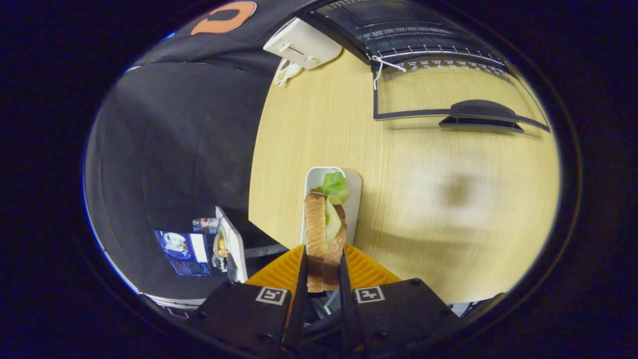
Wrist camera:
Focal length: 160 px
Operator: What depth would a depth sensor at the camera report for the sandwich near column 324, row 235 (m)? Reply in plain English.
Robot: About 0.118 metres from the camera.
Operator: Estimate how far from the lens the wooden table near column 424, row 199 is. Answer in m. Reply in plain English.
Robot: About 0.158 metres from the camera.
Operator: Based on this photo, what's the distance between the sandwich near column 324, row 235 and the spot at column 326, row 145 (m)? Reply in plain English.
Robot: Roughly 0.191 metres.
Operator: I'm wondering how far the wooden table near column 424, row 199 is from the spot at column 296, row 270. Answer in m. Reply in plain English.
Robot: Roughly 0.153 metres in a straight line.
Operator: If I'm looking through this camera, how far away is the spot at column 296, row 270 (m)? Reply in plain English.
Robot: About 0.094 metres.
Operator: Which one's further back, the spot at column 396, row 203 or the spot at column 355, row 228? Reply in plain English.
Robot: It would be the spot at column 355, row 228.
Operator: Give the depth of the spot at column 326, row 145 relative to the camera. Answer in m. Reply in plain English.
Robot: About 0.266 metres.
